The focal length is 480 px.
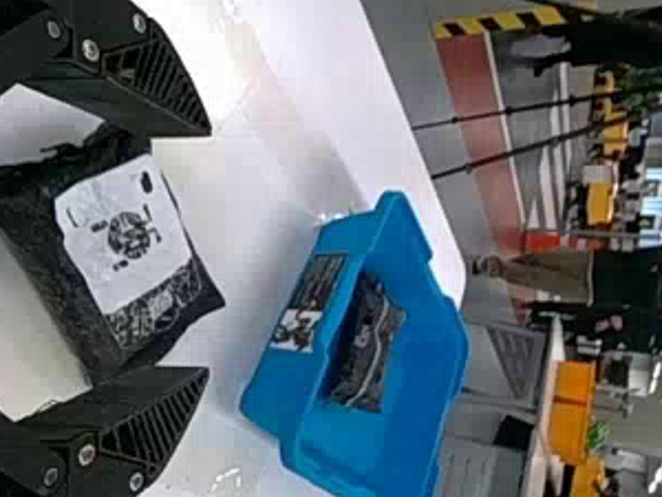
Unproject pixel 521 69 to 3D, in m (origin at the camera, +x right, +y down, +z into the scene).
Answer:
(1.735, -1.627, 4.189)

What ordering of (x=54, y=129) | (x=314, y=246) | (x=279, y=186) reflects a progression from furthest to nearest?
(x=314, y=246), (x=279, y=186), (x=54, y=129)

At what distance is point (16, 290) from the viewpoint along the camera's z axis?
24.7 cm

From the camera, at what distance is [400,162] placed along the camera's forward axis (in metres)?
0.57

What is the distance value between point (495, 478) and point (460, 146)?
7.031ft

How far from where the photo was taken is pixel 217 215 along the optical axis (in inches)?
13.44

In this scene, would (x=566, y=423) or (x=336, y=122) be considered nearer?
(x=336, y=122)

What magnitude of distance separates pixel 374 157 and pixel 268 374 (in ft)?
0.87

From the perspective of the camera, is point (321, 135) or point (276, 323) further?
point (321, 135)

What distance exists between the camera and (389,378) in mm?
605

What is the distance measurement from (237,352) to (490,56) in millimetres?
3609

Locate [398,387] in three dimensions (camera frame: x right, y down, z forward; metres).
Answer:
(0.089, 0.181, 0.615)

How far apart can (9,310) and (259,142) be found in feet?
0.64

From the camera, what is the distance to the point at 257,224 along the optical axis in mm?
375

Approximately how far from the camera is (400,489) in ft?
1.80

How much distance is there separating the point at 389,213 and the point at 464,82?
291.9cm

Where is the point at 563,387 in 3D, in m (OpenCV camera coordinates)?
(1.554, 0.931, 3.037)

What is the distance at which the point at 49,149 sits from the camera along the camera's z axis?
25.1cm

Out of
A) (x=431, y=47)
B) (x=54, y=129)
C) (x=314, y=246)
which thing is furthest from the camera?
(x=431, y=47)

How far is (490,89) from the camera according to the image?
3.47 m

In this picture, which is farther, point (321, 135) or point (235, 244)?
point (321, 135)

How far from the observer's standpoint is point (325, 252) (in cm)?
41.0

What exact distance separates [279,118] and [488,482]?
3154 mm
